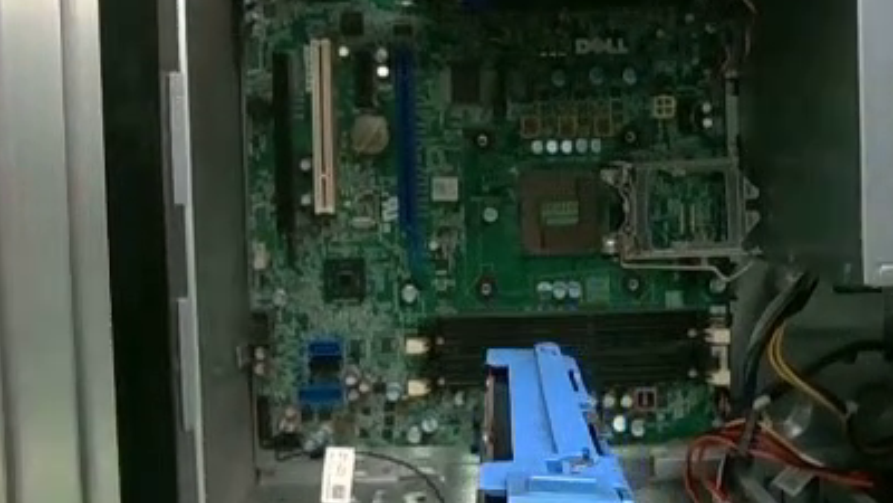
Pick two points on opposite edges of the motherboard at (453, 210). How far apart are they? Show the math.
Real span ≈ 24.6 cm
Endpoints: (250, 213), (746, 206)
Span in pixels = √((746 - 250)² + (213 - 206)²) = 496 px
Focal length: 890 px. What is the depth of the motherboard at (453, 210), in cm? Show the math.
Depth = focal length × real span / span in pixels = 890 × 24.6 / 496 = 44.1 cm
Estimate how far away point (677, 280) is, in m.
0.451
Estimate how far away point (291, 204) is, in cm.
44.2
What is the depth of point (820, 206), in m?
0.347
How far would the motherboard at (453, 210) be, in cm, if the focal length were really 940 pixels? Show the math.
Depth = focal length × real span / span in pixels = 940 × 24.6 / 496 = 46.6 cm
